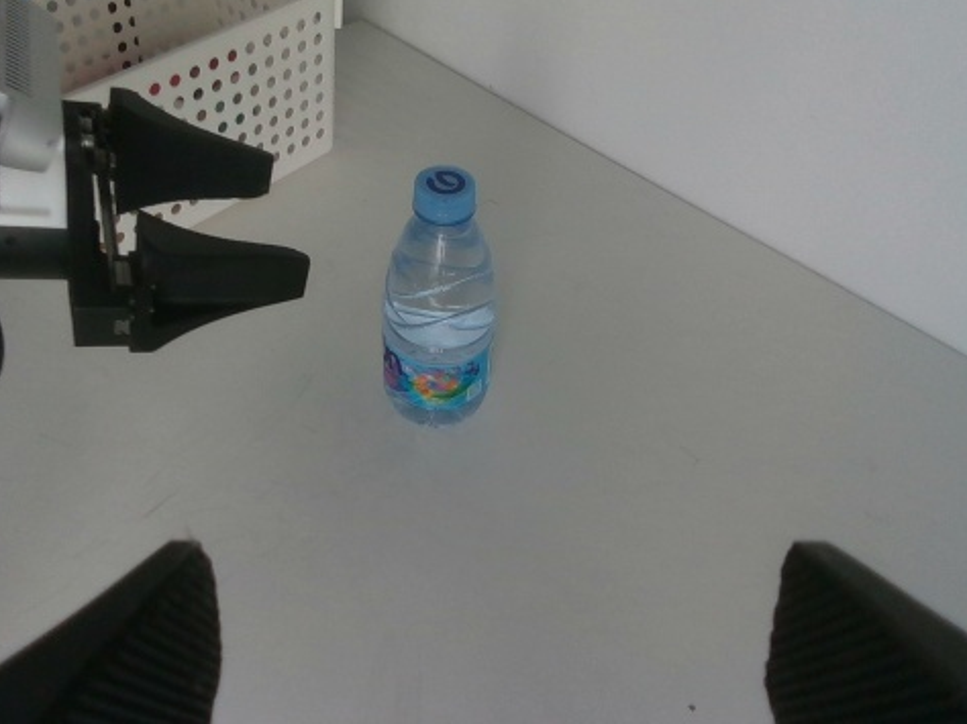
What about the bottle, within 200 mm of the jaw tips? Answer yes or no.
No
